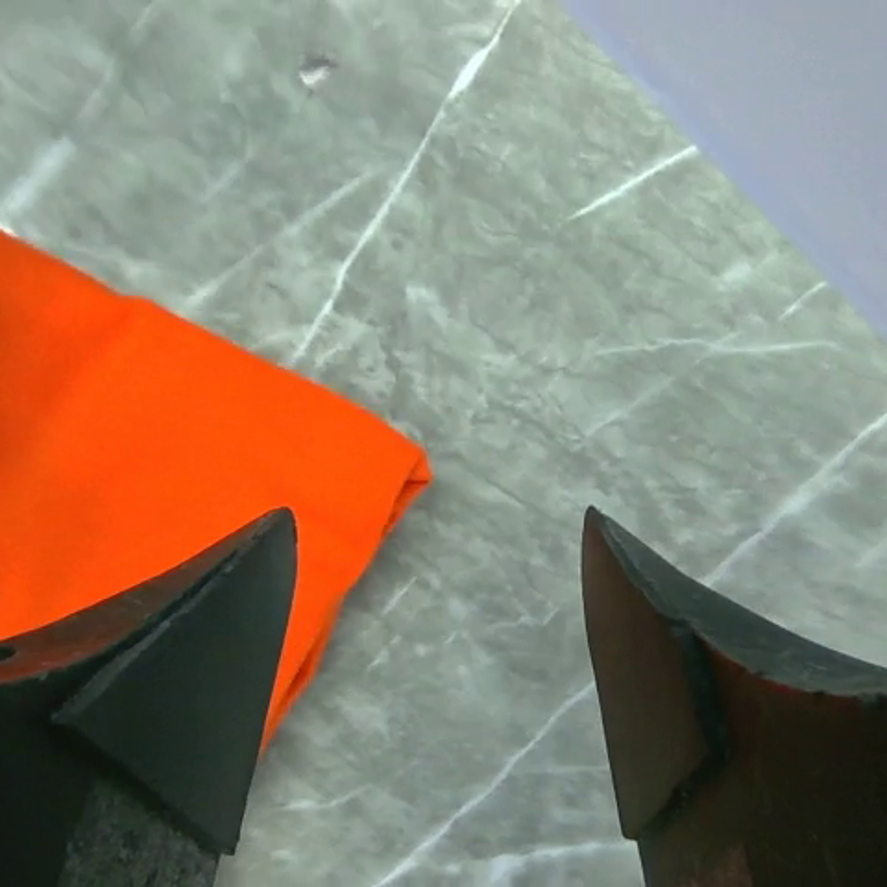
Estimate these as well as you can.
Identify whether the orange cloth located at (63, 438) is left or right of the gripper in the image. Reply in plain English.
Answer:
To line up with the orange cloth located at (63, 438), the gripper must shift left.
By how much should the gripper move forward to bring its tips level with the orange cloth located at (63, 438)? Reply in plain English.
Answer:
The orange cloth located at (63, 438) lies ahead of the gripper tips, along the gripper axis, by 5.5 cm.
